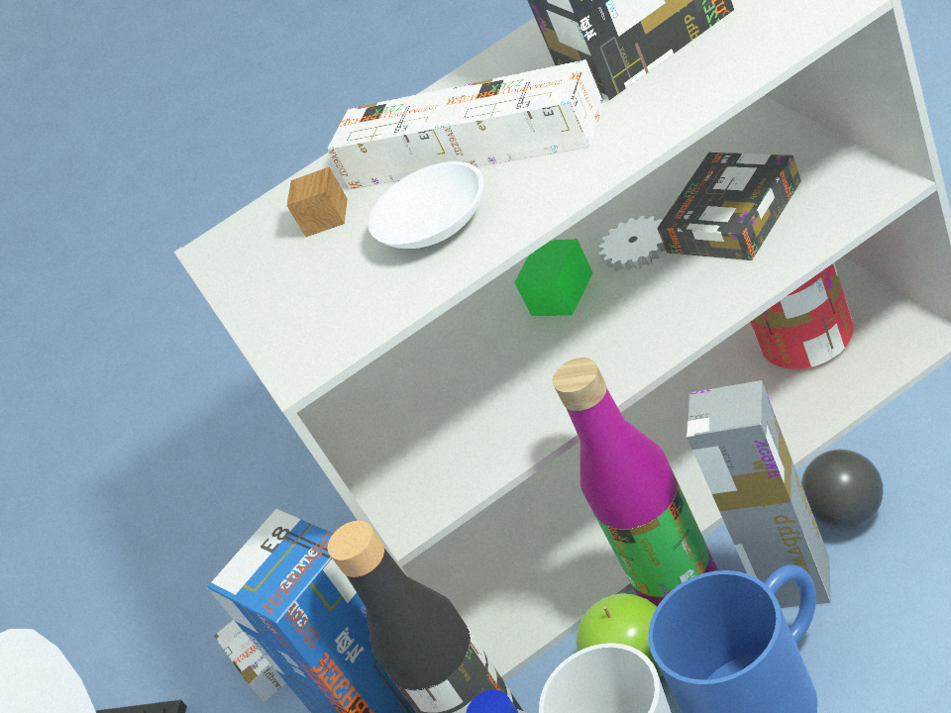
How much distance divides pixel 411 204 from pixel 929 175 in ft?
1.20

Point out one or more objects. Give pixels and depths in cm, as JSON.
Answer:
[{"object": "bottle", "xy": [631, 488], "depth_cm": 91.5}, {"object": "block", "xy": [317, 202], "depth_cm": 95.7}]

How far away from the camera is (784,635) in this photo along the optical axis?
34.05 inches

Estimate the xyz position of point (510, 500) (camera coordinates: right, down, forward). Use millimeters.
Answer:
(29, 117, 1155)

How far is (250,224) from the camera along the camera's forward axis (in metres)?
1.02

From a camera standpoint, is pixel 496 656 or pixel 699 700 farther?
pixel 496 656

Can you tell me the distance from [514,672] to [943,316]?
43.3 cm

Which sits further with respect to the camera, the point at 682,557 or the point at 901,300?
the point at 901,300

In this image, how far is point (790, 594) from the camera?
97.1cm

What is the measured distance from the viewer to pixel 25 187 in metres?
1.99

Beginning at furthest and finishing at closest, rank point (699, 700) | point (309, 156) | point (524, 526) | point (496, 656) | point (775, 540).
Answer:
point (309, 156) → point (524, 526) → point (496, 656) → point (775, 540) → point (699, 700)

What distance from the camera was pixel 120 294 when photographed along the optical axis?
1666 mm

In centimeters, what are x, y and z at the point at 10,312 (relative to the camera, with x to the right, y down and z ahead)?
(-57.0, -5.4, 174.2)

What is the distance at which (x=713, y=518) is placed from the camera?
3.469ft

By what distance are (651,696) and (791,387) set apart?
1.083 ft

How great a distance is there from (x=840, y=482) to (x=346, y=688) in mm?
363

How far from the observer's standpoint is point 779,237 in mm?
1019

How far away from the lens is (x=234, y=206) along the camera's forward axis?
5.613 feet
